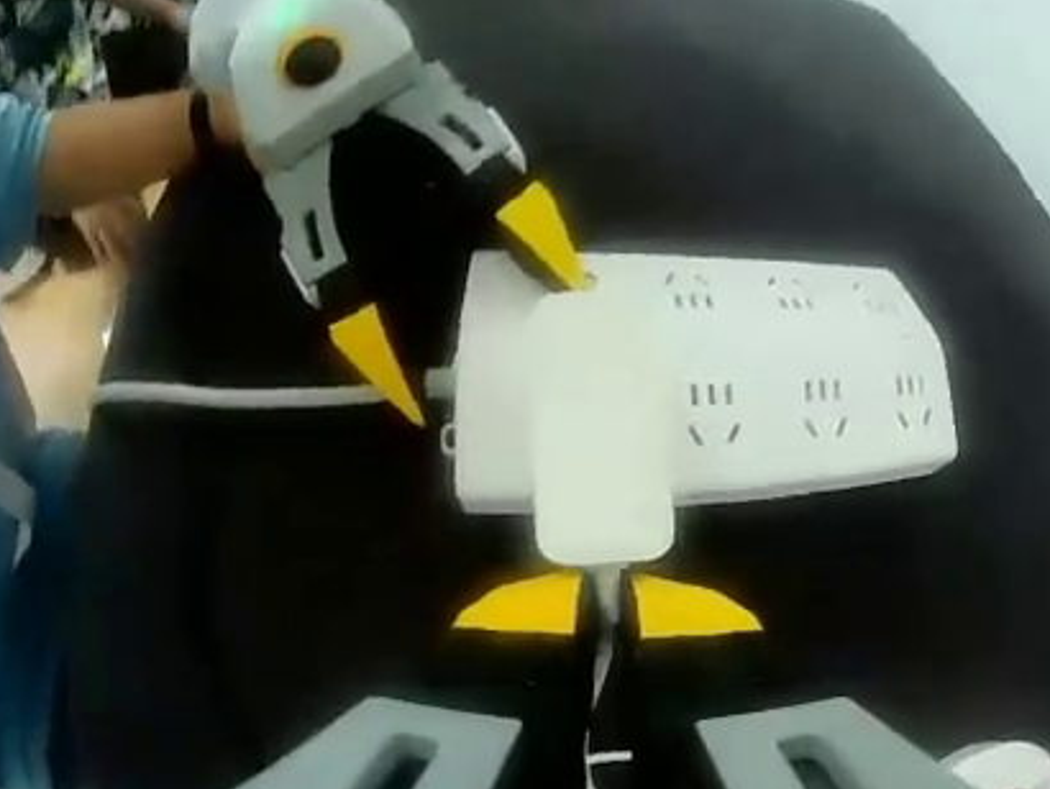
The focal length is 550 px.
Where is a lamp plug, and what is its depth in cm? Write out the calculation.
Pixel: (605, 434)
Opposite edges: (528, 430), (676, 425)
Size in the image = √((676 - 528)² + (430 - 425)²) = 148 px
Real size ≈ 3.7 cm
Depth = focal length × real size / size in the image = 550 × 3.7 / 148 = 13.8 cm
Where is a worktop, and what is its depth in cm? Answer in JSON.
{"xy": [912, 170], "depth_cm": 35.0}
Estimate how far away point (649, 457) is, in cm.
12.6
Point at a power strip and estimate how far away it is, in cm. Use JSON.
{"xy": [769, 377], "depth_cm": 19.3}
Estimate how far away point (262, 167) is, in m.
0.185
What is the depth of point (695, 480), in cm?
17.8
